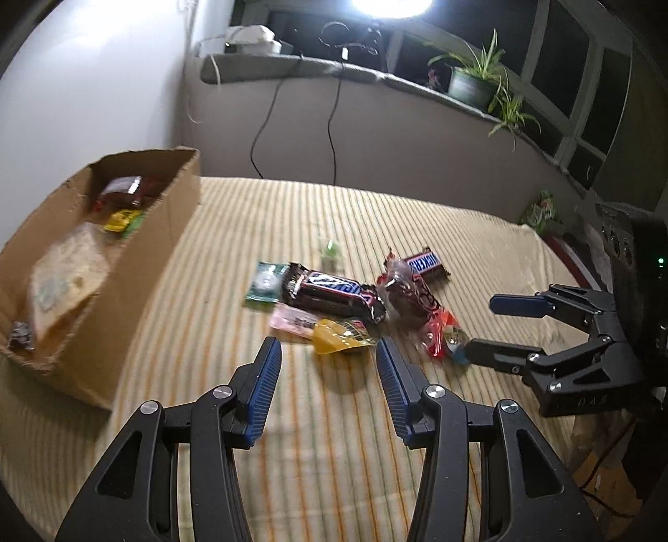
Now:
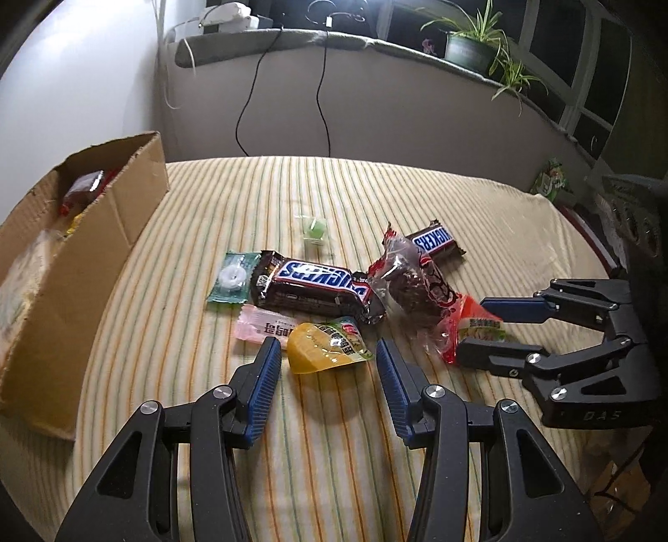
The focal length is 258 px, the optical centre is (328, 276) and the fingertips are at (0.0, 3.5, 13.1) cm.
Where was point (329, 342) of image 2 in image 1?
[344, 332]
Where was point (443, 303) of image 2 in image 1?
[429, 308]
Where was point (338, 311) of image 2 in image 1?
[350, 312]
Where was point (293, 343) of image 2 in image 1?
[317, 332]
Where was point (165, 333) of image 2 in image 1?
[209, 322]
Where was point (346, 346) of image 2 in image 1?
[357, 335]
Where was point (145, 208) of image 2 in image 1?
[184, 216]
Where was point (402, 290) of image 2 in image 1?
[398, 297]
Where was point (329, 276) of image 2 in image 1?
[344, 285]
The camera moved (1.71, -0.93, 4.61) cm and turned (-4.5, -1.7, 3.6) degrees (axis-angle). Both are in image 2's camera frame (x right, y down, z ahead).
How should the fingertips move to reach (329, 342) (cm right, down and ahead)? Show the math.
Same point in image 1: (344, 332)
Lens distortion: small
Corrected for the turn = (344, 332) rotated by (4.5, 1.7, -3.6) degrees = (354, 310)
Shift in y = 310 - 342 = -32 px
Pixels from centre = 310 - 276 = 34 px
Depth = (focal length * move down - pixels from centre * move ahead) / shift = (258 * (-0.93) - 34 * 4.61) / (-32) = (-239.94 - 156.74) / (-32) = -396.68 / (-32) = 12.4 cm
Right of the camera = (x - centre x) * depth / focal length = (329 - 328) * 12.4 / 258 = 0.0 cm
Down from the camera = (y - centre y) * depth / focal length = (342 - 276) * 12.4 / 258 = 3.2 cm
Offset = (right, down, depth) - fingertips = (0.0, 3.2, 12.4) - (0.0, 3.5, 13.1) = (0.0, -0.3, -0.7) cm
Between the fingers? yes
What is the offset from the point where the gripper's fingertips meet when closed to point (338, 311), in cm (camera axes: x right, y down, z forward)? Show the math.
Same point in image 1: (350, 312)
Lens distortion: small
Corrected for the turn = (350, 312) rotated by (4.5, 1.7, -3.6) degrees = (359, 290)
Shift in x = 359 - 338 = 21 px
Pixels from centre = 359 - 328 = 31 px
Depth = (focal length * move right - pixels from centre * move ahead) / shift = (258 * 1.71 - 31 * 4.61) / 21 = (441.18 - 142.91) / 21 = 298.27 / 21 = 14.2 cm
Right of the camera = (x - centre x) * depth / focal length = (338 - 328) * 14.2 / 258 = 0.6 cm
Down from the camera = (y - centre y) * depth / focal length = (311 - 276) * 14.2 / 258 = 1.9 cm
Offset = (right, down, depth) - fingertips = (0.6, 1.9, 14.2) - (0.0, 3.5, 13.1) = (0.6, -1.6, 1.1) cm
Between the fingers? no
